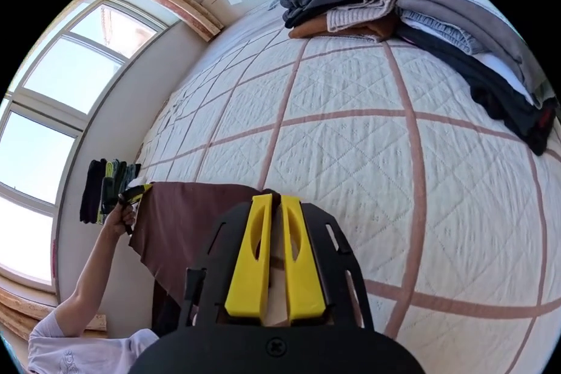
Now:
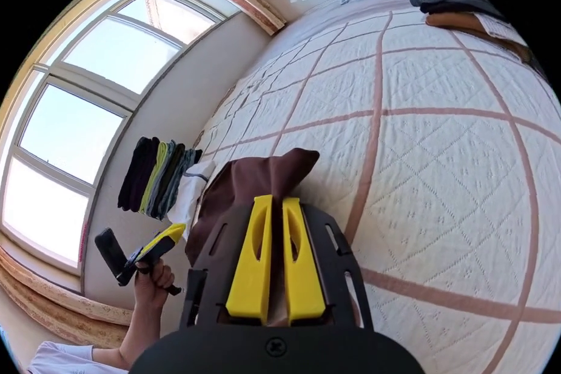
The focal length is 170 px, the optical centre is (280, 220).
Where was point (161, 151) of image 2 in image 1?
[108, 170]
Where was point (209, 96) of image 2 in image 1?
[148, 110]
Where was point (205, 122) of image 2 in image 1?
[144, 137]
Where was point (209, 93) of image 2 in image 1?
[148, 107]
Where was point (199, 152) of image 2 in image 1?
[139, 166]
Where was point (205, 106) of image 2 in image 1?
[144, 120]
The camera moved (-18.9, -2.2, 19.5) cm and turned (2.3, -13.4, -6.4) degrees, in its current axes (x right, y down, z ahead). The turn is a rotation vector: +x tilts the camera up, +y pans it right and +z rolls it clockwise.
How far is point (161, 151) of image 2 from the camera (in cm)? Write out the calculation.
Same point in image 1: (108, 170)
Lens distortion: too large to triangulate
Estimated depth ≈ 63.4 cm
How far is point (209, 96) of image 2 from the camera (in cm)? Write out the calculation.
Same point in image 1: (148, 110)
Lens distortion: too large to triangulate
Estimated depth ≈ 101.6 cm
